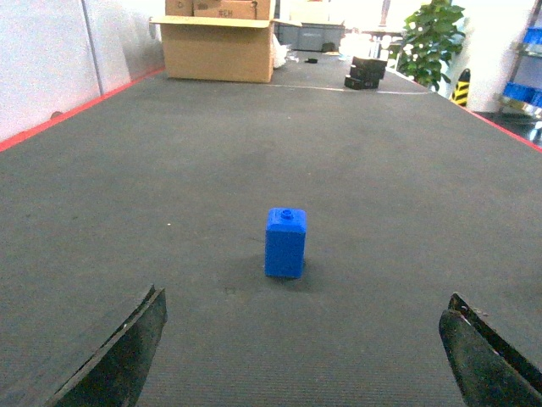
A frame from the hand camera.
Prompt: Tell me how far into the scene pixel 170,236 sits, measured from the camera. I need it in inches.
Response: It's roughly 18.5 in from the lens.

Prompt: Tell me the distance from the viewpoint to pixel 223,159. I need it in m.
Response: Around 0.718 m.

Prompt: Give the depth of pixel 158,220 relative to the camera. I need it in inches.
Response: It's roughly 19.8 in from the lens.

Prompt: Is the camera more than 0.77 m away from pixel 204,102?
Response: Yes

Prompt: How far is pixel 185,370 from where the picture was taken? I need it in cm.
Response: 30.2 cm, roughly.

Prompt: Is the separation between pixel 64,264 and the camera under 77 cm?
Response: Yes

